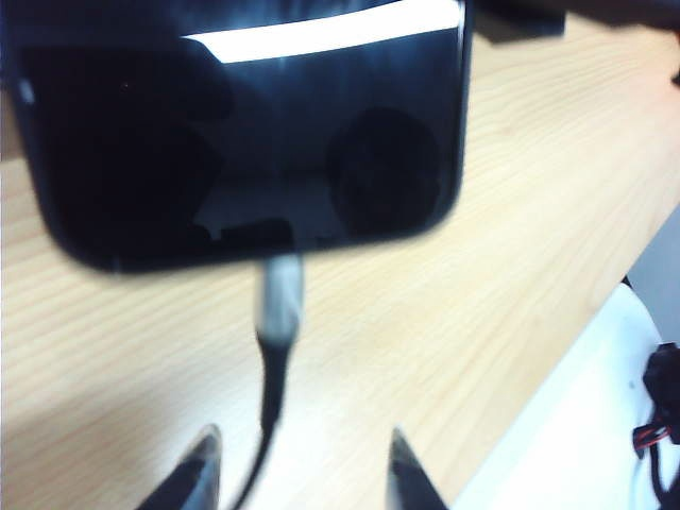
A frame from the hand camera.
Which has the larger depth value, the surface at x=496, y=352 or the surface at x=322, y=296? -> the surface at x=496, y=352
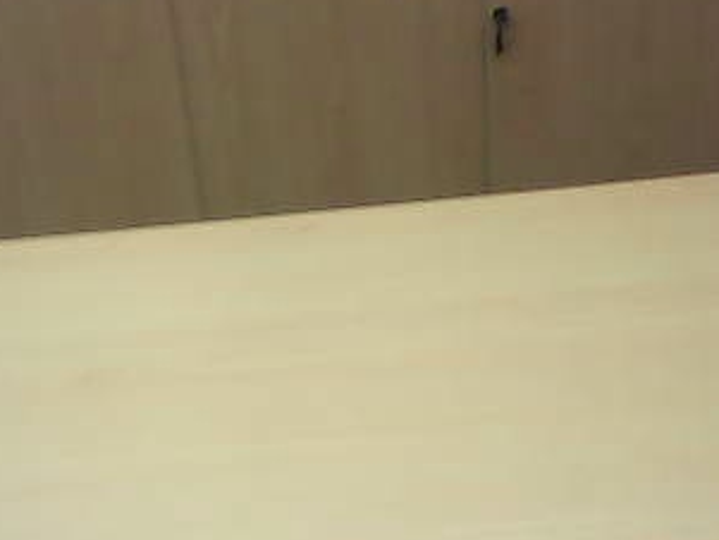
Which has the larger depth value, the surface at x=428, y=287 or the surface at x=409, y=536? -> the surface at x=428, y=287
